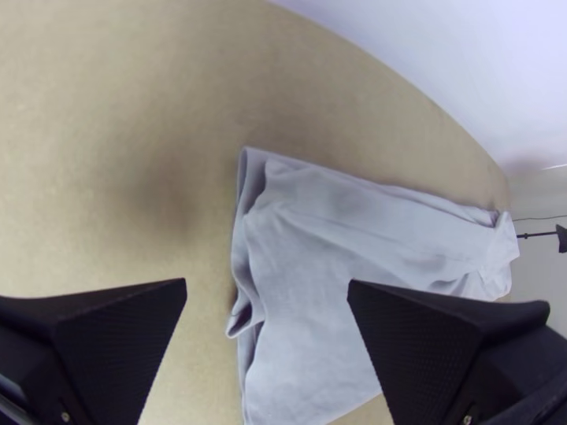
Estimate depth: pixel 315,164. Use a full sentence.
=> Pixel 315,164 has a depth from the camera of 7.7 inches.
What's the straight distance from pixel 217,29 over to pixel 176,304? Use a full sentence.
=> The distance separating pixel 217,29 and pixel 176,304 is roughly 7.3 inches.
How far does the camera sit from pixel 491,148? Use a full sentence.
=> The distance from the camera to pixel 491,148 is 22.2 inches.
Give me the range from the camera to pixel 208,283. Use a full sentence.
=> The distance between the camera and pixel 208,283 comes out to 5.8 inches.
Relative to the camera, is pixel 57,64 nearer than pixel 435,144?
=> Yes
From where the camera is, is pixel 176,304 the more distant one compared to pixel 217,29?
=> No
